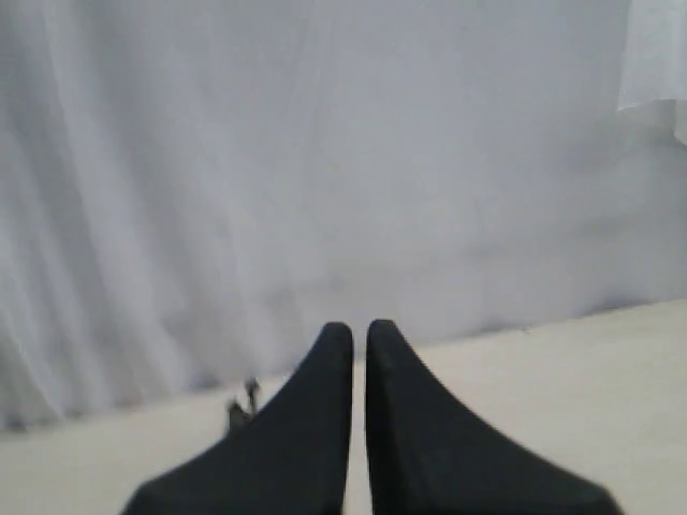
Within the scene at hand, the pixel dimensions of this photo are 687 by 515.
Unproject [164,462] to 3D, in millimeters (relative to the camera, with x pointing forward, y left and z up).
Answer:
(641, 213, -272)

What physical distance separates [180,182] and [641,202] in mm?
602

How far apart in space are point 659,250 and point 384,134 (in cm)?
38.9

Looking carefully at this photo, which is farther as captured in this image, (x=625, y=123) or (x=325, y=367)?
(x=625, y=123)

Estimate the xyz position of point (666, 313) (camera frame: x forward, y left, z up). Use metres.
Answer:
(0.674, -0.408, -0.097)

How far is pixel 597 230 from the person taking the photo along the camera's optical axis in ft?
2.28

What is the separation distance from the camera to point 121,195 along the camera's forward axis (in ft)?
2.38

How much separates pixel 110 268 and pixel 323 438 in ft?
2.50

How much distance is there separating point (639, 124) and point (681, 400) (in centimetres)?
33.2

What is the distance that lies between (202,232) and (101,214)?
140 millimetres

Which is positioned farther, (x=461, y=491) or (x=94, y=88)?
(x=94, y=88)

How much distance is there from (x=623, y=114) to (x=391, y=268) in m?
0.34

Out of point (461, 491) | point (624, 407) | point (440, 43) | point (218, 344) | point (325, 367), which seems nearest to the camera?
point (461, 491)

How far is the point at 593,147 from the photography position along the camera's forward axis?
0.67m

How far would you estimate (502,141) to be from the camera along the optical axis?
0.67 metres

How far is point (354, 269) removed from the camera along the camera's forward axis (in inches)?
28.91

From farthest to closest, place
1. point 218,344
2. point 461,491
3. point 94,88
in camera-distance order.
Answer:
point 218,344
point 94,88
point 461,491

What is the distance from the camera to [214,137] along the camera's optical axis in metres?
0.70

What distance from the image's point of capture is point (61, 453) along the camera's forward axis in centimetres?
73.6

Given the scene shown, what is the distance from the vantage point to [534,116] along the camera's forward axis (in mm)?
661

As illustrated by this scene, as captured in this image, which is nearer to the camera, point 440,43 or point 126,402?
point 440,43

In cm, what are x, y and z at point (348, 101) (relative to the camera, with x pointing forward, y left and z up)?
(67.6, -0.8, 17.3)

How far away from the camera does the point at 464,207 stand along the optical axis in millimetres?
699
